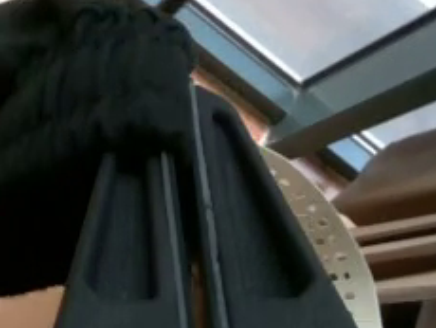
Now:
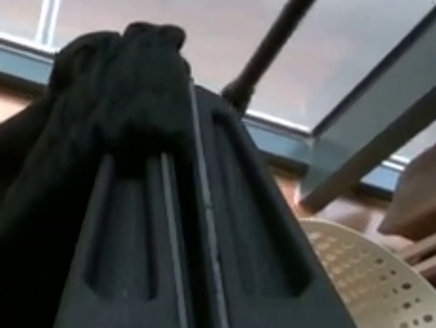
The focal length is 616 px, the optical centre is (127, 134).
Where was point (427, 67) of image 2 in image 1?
[435, 45]
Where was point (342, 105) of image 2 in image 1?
[332, 64]
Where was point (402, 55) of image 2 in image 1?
[414, 29]
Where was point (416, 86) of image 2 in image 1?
[415, 61]
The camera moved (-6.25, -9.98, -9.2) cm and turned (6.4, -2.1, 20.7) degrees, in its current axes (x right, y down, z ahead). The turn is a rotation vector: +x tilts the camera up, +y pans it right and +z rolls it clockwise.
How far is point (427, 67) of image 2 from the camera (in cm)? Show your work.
In image 1: (435, 45)
Lens distortion: small
Corrected for the turn = (435, 45) rotated by (-6.4, 2.1, -20.7) degrees = (417, 5)
Disparity in y = 5 - 67 = -62 px
Pixels from centre = 5 - 134 = -129 px
Depth = (focal length * move down - pixels from centre * move ahead) / disparity = (616 * (-9.98) - (-129) * (-9.2)) / (-62) = (-6147.68 - 1186.8) / (-62) = -7334.48 / (-62) = 118.3 cm
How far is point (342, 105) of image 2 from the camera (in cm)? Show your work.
In image 1: (332, 64)
Lens distortion: small
Corrected for the turn = (332, 64) rotated by (-6.4, 2.1, -20.7) degrees = (328, 59)
Disparity in y = 59 - 105 = -46 px
Pixels from centre = 59 - 134 = -75 px
Depth = (focal length * move down - pixels from centre * move ahead) / disparity = (616 * (-9.98) - (-75) * (-9.2)) / (-46) = (-6147.68 - 690) / (-46) = -6837.68 / (-46) = 148.6 cm
